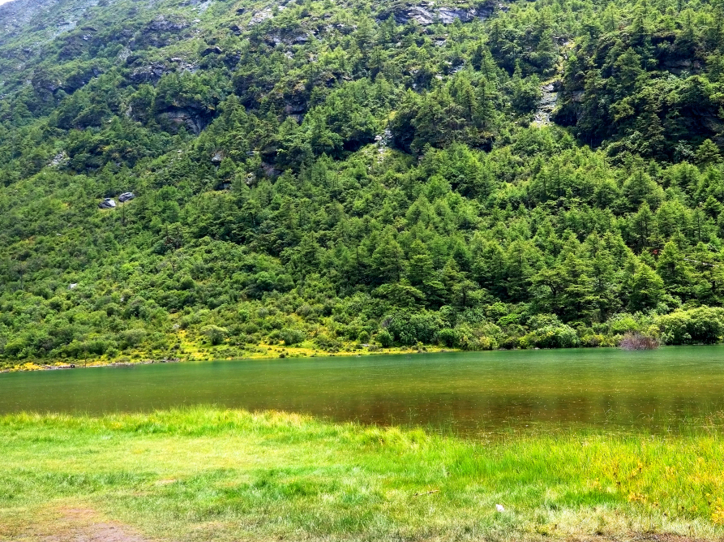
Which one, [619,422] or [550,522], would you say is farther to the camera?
[619,422]

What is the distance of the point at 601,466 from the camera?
44.5 feet

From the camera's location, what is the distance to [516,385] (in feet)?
122

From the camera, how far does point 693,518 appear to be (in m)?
9.92

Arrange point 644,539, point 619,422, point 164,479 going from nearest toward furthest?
1. point 644,539
2. point 164,479
3. point 619,422

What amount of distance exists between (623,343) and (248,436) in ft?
216

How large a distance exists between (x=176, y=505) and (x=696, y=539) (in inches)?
392

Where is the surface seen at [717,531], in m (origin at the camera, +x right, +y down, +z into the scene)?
(5.94, 4.35, 9.19)

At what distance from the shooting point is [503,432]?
21.8m

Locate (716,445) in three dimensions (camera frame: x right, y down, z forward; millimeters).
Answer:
(10156, 4996, 15733)

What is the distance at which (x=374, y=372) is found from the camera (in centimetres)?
5440

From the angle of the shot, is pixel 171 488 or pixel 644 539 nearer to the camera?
pixel 644 539

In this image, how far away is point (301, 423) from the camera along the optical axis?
2478cm

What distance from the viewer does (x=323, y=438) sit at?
70.6ft

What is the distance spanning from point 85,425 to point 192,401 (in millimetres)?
12313

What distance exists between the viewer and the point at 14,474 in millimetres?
15510

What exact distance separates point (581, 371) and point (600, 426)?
24.0m

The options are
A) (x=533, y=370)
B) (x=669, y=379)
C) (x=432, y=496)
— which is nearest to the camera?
(x=432, y=496)

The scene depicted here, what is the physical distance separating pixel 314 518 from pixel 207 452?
9043 millimetres

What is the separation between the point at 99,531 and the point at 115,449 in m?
9.89

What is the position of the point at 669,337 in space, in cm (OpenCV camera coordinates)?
(4134, 905, 7391)

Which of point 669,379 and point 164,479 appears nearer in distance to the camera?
point 164,479

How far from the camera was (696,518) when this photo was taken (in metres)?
9.78
